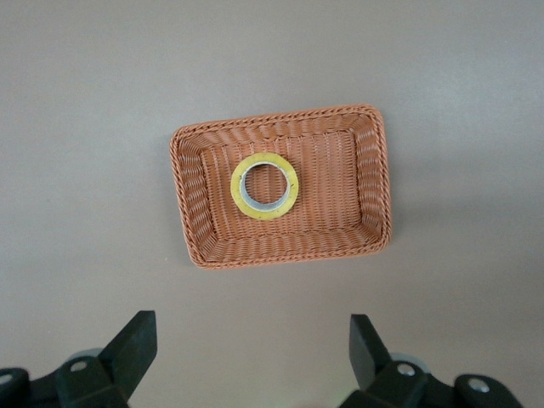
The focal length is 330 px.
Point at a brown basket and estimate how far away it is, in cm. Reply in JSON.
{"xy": [338, 217], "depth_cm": 60.2}
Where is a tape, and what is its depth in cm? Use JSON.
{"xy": [253, 208], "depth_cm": 55.6}
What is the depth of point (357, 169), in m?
0.585
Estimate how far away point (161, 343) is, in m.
0.665
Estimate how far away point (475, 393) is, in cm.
9.2
